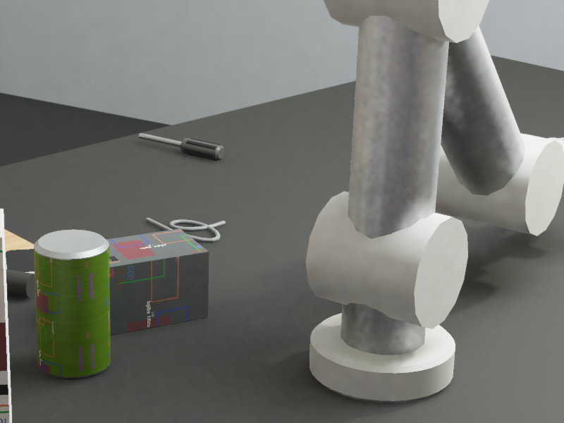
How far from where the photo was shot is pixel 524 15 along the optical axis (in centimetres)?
356.2

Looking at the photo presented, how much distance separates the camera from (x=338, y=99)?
2.168 m

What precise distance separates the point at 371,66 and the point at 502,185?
29.7cm

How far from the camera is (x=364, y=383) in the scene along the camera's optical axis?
1.182 metres

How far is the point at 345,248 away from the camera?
46.33 inches

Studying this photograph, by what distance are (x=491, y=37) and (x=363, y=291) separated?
2.552m

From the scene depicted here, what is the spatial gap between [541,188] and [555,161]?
38mm

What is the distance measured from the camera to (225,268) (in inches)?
58.04

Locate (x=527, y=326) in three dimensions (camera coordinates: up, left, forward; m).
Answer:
(-0.114, -0.246, 1.354)

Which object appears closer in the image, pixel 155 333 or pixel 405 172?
pixel 405 172

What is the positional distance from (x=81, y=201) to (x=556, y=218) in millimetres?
583

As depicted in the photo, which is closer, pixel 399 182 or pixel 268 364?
pixel 399 182

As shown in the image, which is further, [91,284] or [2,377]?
[91,284]

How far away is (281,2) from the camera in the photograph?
3.905m

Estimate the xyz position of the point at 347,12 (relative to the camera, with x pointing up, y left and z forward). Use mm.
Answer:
(166, -55, 1128)

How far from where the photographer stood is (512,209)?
1.373 metres

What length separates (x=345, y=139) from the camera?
195.6cm
